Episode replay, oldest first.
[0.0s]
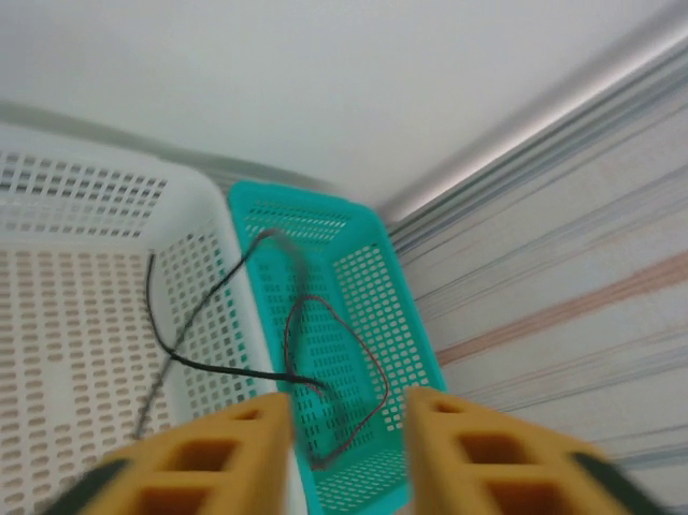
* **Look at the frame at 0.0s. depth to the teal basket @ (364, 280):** 61.2 centimeters.
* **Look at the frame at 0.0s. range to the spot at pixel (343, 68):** 44.1 centimeters.
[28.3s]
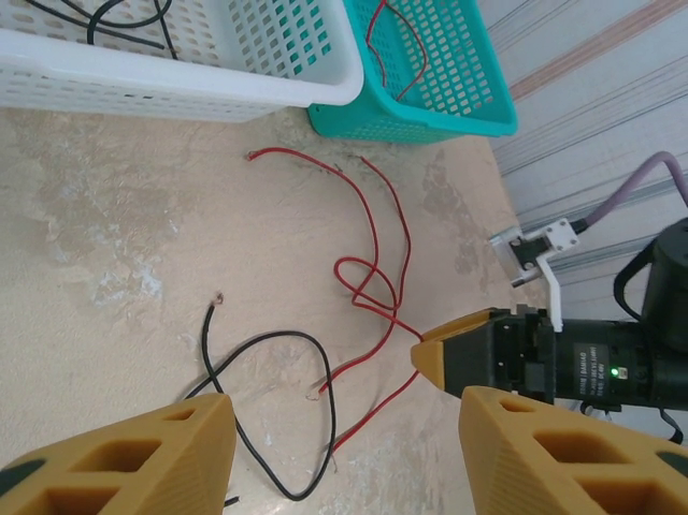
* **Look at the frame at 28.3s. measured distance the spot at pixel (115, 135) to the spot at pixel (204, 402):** 25.2 centimeters.
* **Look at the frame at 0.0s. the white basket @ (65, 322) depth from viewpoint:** 35.7 centimeters.
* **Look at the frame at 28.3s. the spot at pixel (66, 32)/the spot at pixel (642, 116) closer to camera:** The spot at pixel (66, 32).
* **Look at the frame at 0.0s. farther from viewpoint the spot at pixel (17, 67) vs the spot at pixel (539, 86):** The spot at pixel (539, 86).
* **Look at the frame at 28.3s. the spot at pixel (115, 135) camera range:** 27.7 centimeters.
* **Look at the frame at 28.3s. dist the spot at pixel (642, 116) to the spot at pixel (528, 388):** 52.8 centimeters.
